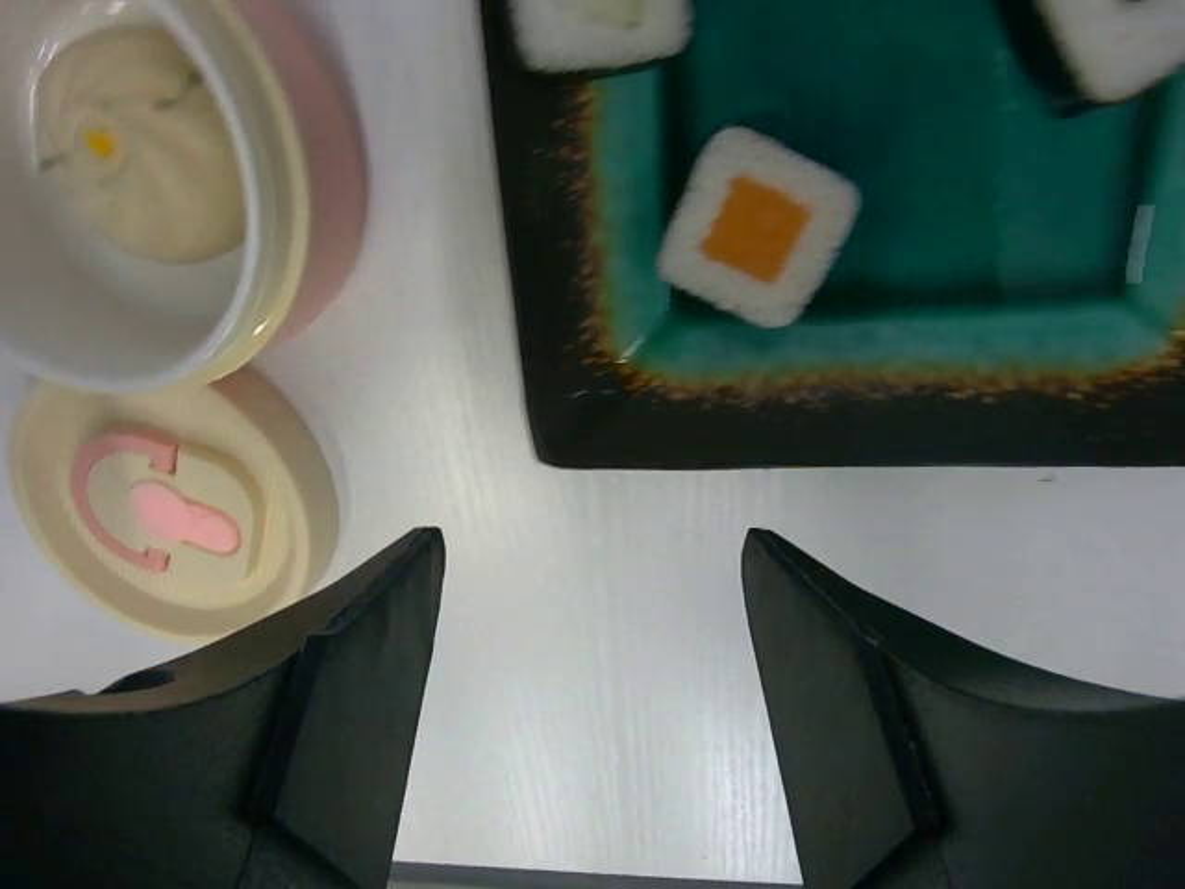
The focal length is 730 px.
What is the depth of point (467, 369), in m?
0.238
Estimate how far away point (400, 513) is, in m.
0.263
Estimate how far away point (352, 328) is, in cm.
23.8
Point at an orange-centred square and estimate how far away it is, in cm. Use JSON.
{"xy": [760, 226], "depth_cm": 17.8}
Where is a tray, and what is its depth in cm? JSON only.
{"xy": [993, 315], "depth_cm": 19.6}
